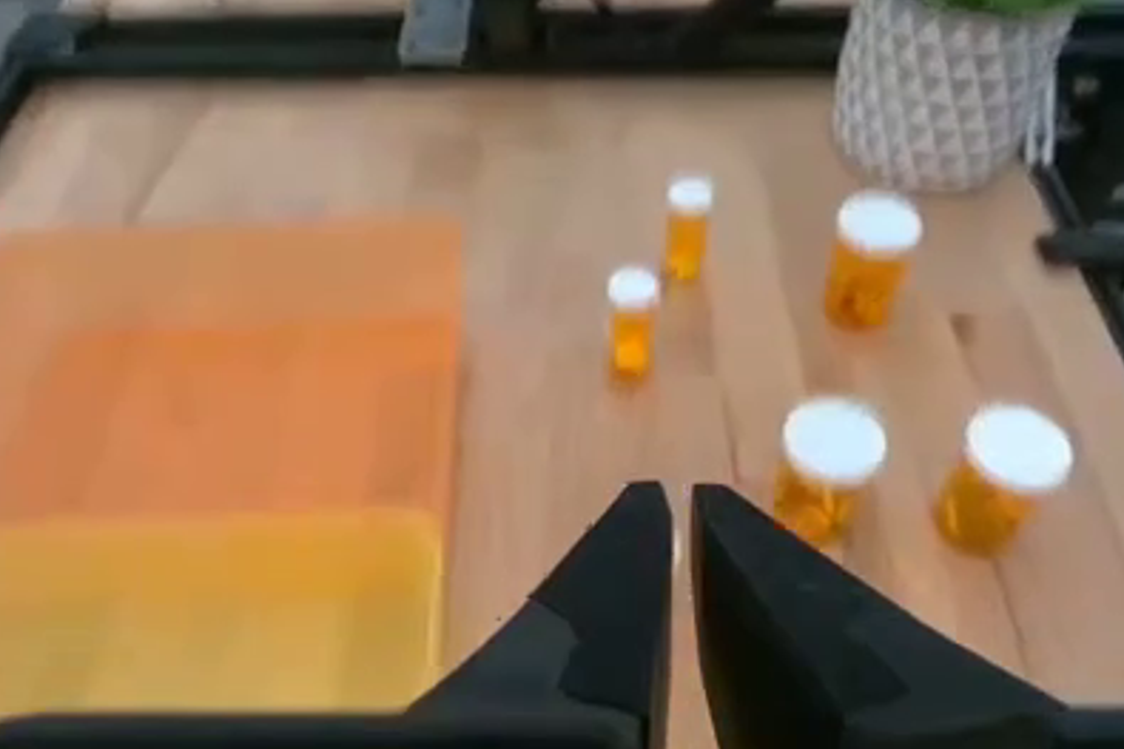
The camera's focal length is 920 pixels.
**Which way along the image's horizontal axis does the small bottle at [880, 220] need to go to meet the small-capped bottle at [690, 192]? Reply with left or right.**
left

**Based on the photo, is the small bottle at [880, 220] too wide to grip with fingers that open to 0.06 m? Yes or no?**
no

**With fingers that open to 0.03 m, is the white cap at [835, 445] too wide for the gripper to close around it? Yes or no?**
yes

